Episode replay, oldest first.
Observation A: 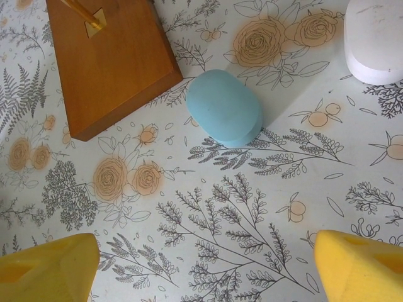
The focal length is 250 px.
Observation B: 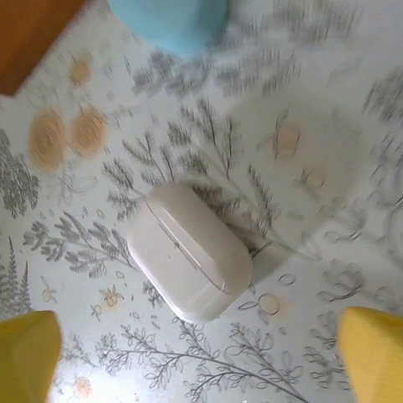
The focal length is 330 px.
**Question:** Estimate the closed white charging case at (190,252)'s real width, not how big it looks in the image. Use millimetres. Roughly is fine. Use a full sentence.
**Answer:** The physical width of the closed white charging case at (190,252) comes out to 41 millimetres.

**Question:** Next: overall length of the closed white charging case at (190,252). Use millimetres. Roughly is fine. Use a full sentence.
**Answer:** Measured end to end, the closed white charging case at (190,252) is approximately 58 millimetres.

